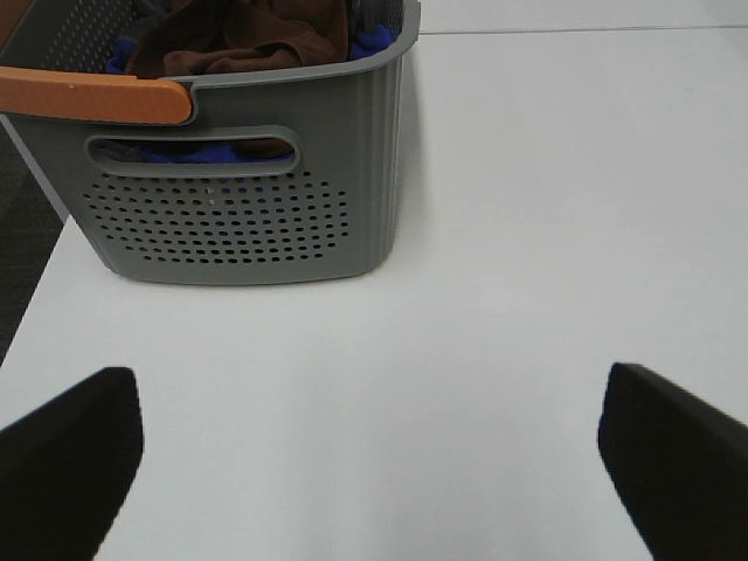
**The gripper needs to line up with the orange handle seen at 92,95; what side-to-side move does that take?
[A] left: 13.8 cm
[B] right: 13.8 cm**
A

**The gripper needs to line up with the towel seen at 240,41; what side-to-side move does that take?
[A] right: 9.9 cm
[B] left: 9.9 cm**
B

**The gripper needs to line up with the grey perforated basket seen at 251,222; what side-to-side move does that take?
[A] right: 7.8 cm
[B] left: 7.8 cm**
B

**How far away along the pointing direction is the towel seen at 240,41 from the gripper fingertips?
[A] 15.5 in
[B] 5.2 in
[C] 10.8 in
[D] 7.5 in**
A

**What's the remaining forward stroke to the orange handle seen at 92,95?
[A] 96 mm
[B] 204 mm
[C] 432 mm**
B

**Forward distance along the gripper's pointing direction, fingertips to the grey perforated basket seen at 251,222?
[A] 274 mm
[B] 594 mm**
A

